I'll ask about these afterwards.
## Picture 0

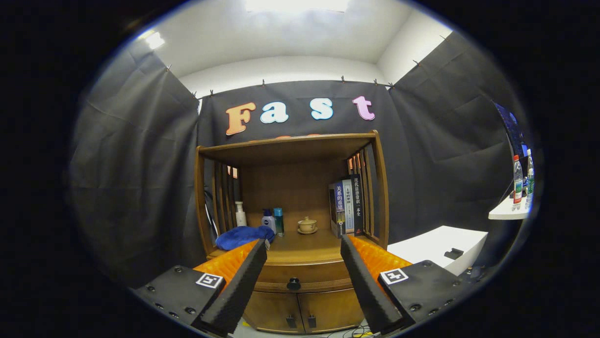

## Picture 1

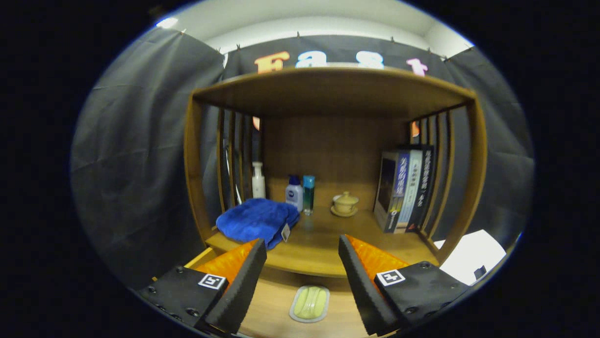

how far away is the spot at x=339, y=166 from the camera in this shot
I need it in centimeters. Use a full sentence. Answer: The distance from the camera to the spot at x=339, y=166 is 57.0 centimeters.
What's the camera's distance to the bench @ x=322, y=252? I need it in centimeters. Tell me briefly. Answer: The bench @ x=322, y=252 is at a depth of 31.6 centimeters.
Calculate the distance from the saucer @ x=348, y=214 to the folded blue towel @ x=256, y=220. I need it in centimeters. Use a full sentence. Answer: From the saucer @ x=348, y=214 to the folded blue towel @ x=256, y=220 it is 29.2 centimeters.
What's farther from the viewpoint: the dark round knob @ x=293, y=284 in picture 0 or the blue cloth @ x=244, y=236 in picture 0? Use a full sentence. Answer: Comparing how far the dark round knob @ x=293, y=284 in picture 0 and the blue cloth @ x=244, y=236 in picture 0 are from the camera, the farther is the blue cloth.
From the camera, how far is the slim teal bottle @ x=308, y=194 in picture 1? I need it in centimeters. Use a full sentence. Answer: The estimated depth of the slim teal bottle @ x=308, y=194 in picture 1 from the camera is 51.7 centimeters.
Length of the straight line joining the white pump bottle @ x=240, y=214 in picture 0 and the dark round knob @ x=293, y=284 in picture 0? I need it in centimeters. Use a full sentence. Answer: Going straight from the white pump bottle @ x=240, y=214 in picture 0 to the dark round knob @ x=293, y=284 in picture 0 covers 43.6 centimeters.
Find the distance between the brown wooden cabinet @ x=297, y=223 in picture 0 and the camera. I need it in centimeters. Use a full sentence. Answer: Along the camera's viewing axis, the brown wooden cabinet @ x=297, y=223 in picture 0 is 70.3 centimeters out.
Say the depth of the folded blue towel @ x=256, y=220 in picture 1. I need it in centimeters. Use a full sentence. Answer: From where the picture was taken, the folded blue towel @ x=256, y=220 in picture 1 is about 36.4 centimeters away.
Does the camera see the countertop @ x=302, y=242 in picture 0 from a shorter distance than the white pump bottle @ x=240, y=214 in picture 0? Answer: yes
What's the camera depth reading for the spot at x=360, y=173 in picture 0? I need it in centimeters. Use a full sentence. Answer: From the lens, the spot at x=360, y=173 in picture 0 is about 60.5 centimeters away.
